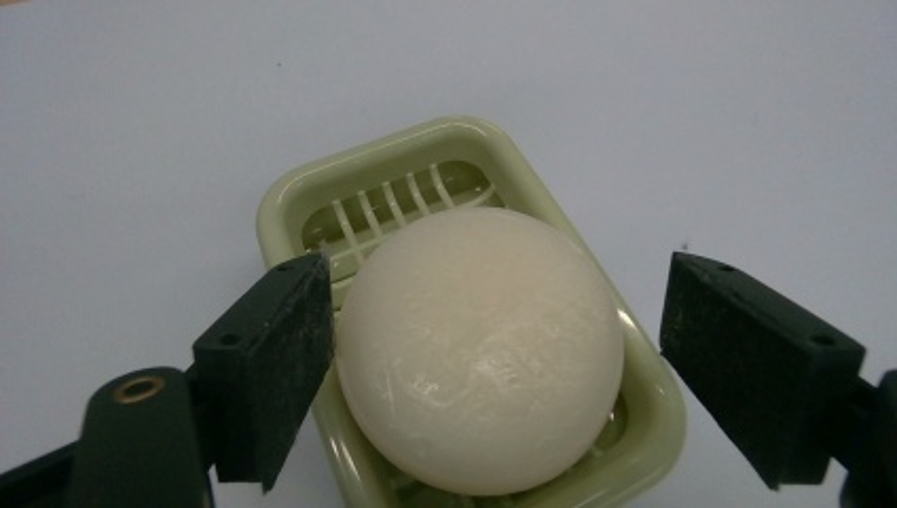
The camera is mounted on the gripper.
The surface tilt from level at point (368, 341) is 28 deg.
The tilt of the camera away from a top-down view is 27 deg.
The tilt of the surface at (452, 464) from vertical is 46 deg.
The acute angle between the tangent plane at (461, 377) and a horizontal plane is 7 deg.
